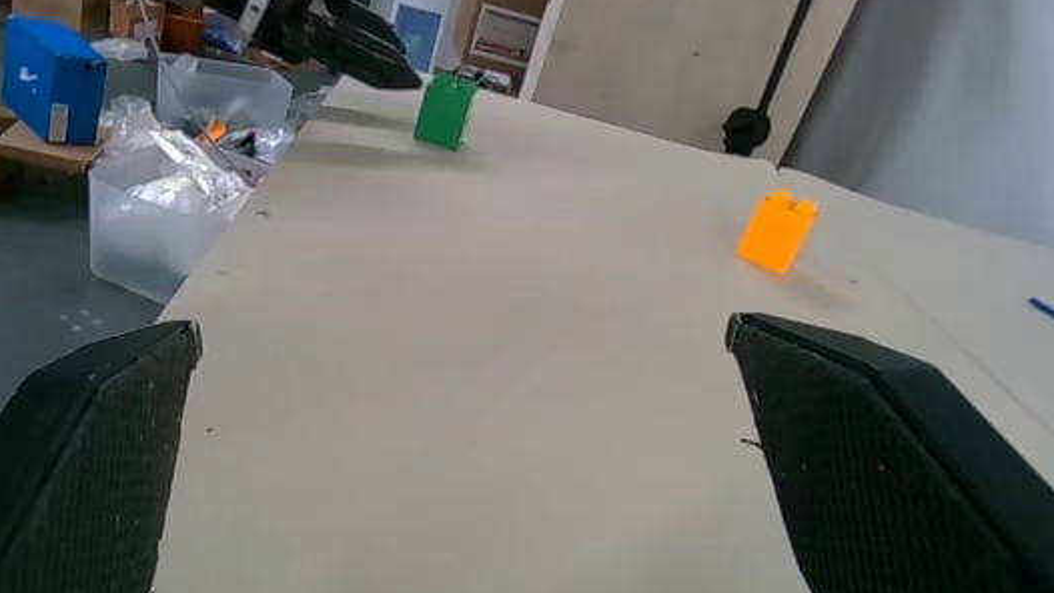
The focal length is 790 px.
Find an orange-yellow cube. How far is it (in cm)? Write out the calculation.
Position in the image: (776, 235)
Opposite edges: (761, 264), (794, 198)
Span in the image = √((794 − 761)² + (264 − 198)²) = 74 px
Actual span ≈ 4.7 cm
Distance = focal length × actual span / span in the image = 790 × 4.7 / 74 = 50.2 cm
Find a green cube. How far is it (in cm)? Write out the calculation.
Position in the image: (447, 101)
Opposite edges: (434, 145), (455, 74)
Span in the image = √((455 − 434)² + (145 − 74)²) = 74 px
Actual span ≈ 4.8 cm
Distance = focal length × actual span / span in the image = 790 × 4.8 / 74 = 51.2 cm
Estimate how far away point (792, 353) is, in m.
0.088
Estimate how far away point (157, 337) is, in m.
0.091
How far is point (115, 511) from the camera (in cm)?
7.4
